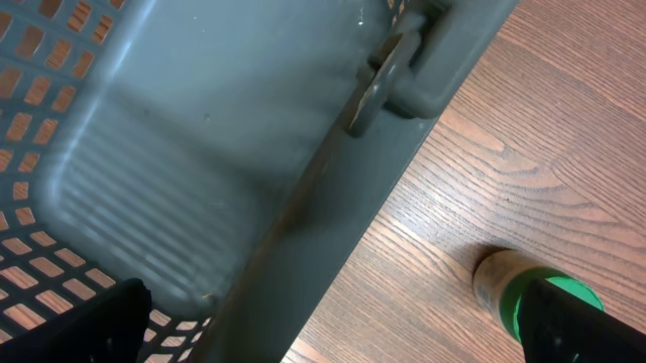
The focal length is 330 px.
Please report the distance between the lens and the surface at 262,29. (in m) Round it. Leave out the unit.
0.31

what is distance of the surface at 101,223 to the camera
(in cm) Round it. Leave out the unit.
33

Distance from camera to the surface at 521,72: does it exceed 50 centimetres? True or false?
False

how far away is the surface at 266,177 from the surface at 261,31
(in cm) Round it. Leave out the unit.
14

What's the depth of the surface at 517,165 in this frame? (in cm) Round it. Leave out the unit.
32

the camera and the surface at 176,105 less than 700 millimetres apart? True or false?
True

